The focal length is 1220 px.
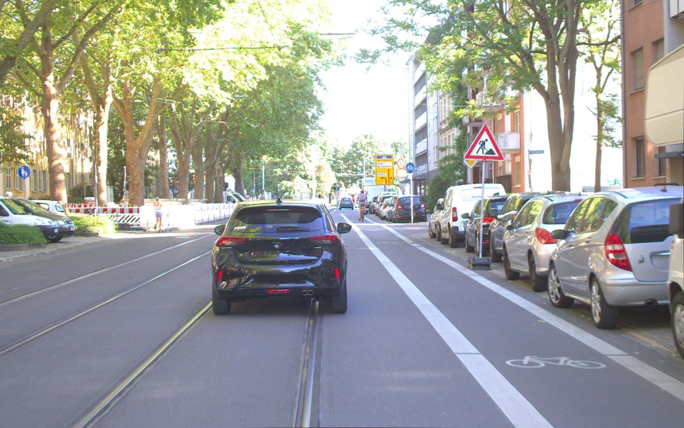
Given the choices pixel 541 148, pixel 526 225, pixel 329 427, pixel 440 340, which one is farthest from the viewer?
pixel 541 148

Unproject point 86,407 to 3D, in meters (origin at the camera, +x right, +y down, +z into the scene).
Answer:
(-1.83, 1.42, 8.81)

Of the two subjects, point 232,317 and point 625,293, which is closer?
point 625,293

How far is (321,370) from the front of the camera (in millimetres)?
10463

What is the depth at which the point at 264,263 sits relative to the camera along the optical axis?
14495 millimetres

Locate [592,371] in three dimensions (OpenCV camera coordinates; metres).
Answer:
(2.23, 1.41, 10.78)

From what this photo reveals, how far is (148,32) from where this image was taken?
202 feet

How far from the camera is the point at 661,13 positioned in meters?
39.0

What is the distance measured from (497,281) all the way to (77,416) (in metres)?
13.7

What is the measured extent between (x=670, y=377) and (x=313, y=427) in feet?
12.6

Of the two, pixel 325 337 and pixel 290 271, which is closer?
pixel 325 337

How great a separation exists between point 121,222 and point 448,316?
123 feet

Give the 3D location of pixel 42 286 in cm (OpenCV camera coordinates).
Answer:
(-508, 130, 2082)

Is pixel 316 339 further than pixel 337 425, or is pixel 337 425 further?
pixel 316 339

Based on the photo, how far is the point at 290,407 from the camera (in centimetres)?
872

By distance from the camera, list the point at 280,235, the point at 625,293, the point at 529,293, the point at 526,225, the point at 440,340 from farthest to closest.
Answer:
the point at 526,225 → the point at 529,293 → the point at 280,235 → the point at 625,293 → the point at 440,340

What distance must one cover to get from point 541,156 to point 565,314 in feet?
160

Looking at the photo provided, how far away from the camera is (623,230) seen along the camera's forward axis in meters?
13.8

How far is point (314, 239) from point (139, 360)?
373cm

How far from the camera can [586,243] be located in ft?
49.6

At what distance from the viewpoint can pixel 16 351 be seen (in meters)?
12.1

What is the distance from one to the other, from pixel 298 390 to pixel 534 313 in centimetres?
685

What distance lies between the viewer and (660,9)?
39.1 meters
